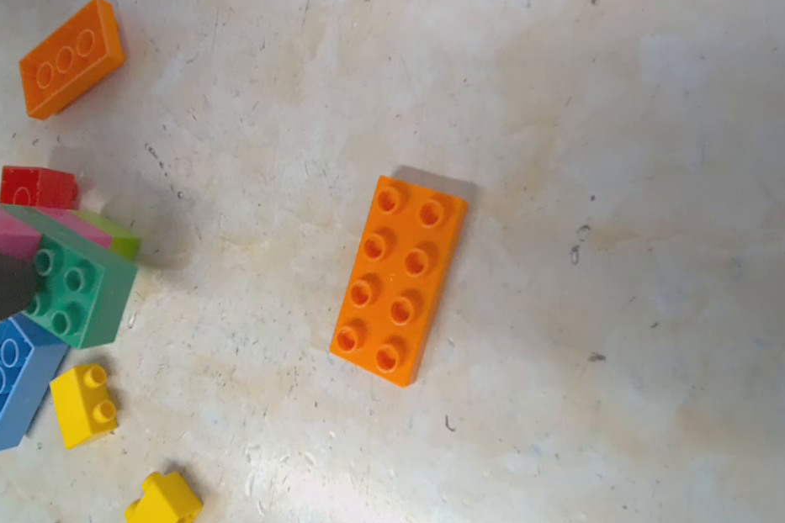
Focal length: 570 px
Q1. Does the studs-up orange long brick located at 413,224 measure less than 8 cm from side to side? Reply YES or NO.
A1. YES

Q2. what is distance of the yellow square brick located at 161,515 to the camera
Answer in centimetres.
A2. 23.2 cm

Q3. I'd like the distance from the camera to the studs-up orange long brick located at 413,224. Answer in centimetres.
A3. 19.3 cm

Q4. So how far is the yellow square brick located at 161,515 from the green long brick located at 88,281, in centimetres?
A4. 9.9 cm

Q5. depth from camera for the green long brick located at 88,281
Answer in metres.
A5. 0.201 m

